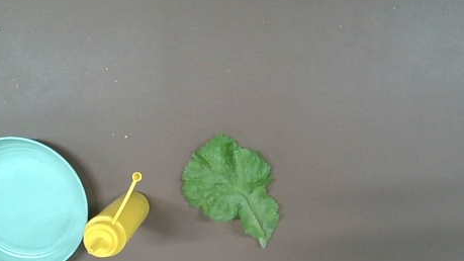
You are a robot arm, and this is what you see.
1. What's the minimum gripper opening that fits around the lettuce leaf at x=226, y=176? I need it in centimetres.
I'd put it at 14.4 centimetres.
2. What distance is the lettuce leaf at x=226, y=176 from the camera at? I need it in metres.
I'd say 0.543 metres.
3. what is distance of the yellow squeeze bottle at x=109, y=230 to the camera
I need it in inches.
Maybe 16.2 inches.
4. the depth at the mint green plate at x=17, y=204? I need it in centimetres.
The camera is 56.3 centimetres from the mint green plate at x=17, y=204.
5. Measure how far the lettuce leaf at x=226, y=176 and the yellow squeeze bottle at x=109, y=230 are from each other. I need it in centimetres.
Around 19.1 centimetres.
